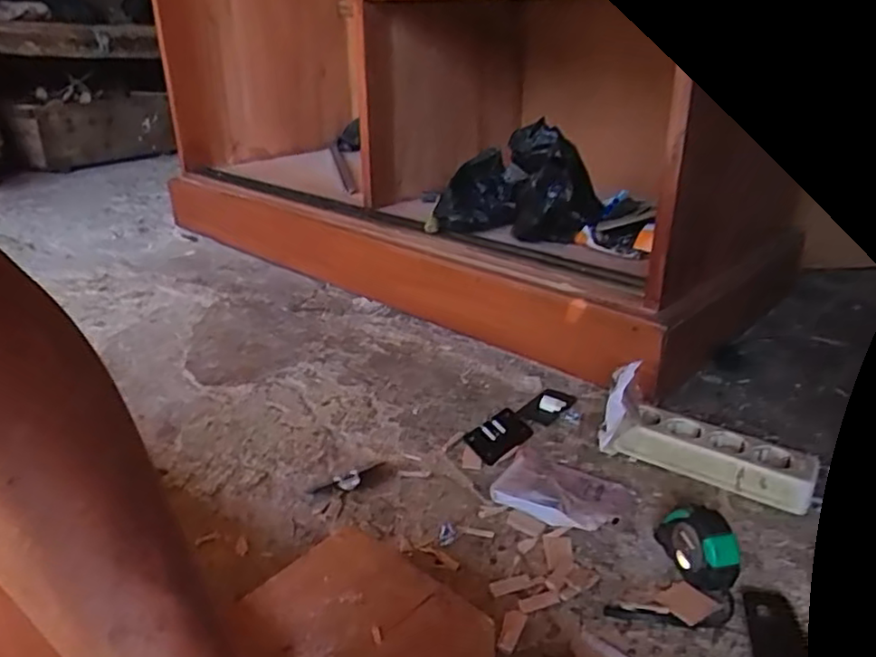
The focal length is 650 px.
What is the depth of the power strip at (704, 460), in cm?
68.9
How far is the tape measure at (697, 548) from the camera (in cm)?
57.6
